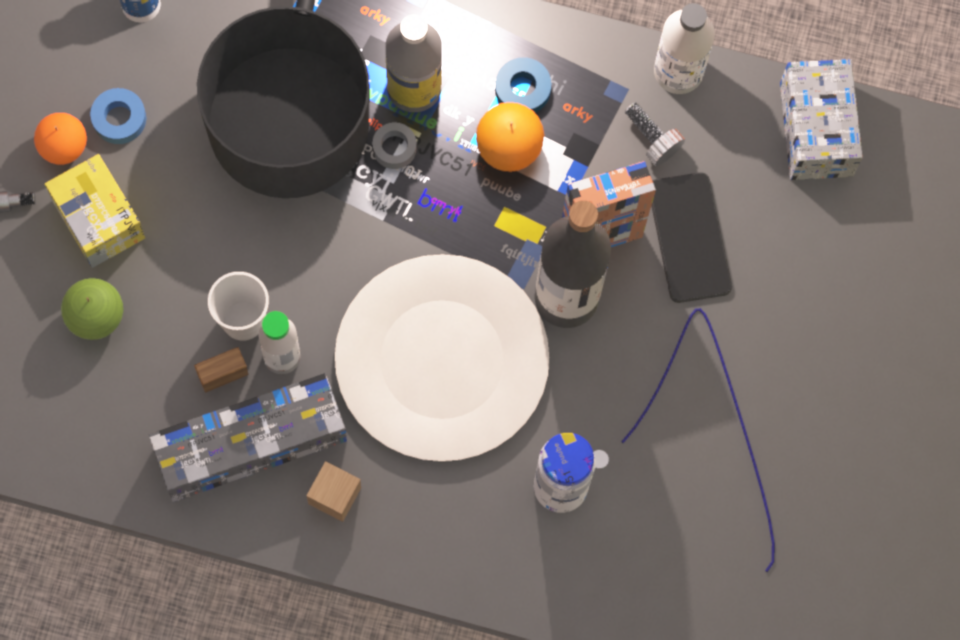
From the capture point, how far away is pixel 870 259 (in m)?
2.852

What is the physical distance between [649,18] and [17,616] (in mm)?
1353

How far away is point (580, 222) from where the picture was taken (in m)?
2.538

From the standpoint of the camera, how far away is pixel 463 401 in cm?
278.6

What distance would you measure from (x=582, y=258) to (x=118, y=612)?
123.2 centimetres

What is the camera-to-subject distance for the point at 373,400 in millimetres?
2777

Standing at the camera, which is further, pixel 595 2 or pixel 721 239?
pixel 595 2

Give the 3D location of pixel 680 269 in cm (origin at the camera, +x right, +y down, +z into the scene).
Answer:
(23.7, -6.0, 283.4)

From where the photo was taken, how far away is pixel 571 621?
272.0 centimetres

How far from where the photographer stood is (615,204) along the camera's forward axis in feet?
8.836

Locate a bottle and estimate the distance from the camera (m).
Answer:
(684,49), 2.789 m

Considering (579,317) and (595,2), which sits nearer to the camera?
(579,317)

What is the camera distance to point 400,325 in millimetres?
2810

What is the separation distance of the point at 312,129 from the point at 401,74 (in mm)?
154

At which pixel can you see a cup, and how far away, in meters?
(239,304), 2.813 meters

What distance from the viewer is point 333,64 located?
2902 mm

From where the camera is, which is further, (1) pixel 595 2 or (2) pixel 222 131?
(1) pixel 595 2

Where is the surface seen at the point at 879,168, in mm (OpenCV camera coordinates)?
(480, -182, 2885)

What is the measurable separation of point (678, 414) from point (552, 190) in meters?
0.310
